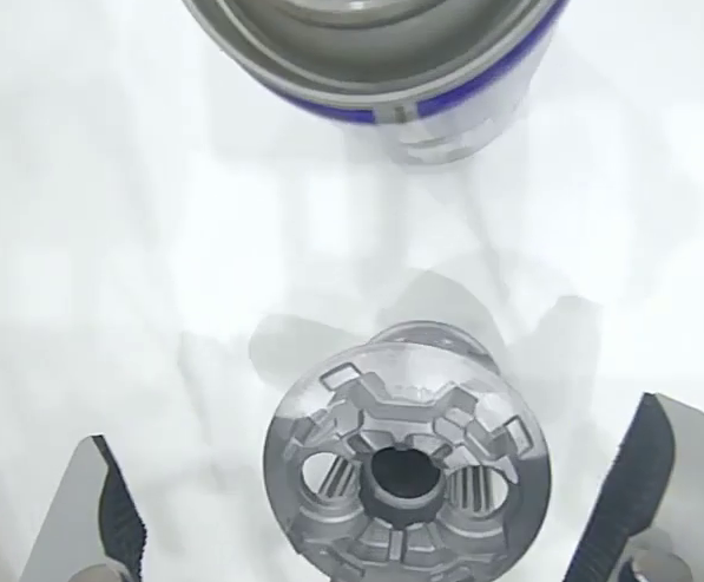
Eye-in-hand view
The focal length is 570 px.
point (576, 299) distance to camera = 152 mm.
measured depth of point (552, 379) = 157 mm.
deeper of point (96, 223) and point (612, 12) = Point (96, 223).
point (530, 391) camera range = 159 mm.
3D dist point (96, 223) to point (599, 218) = 142 mm.
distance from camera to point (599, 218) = 147 mm.
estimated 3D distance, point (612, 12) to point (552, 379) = 93 mm.
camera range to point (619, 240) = 147 mm.
